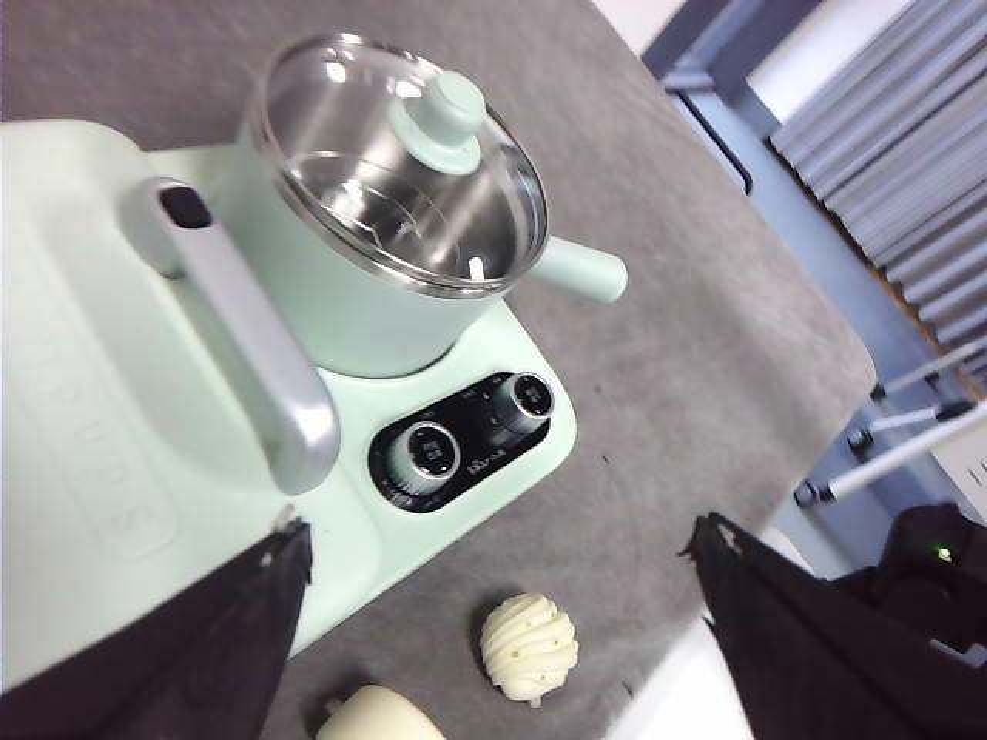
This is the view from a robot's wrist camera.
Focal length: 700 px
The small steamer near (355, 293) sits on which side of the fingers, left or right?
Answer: I'm going with left.
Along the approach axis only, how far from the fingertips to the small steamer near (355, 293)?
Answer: Something like 20.3 centimetres.
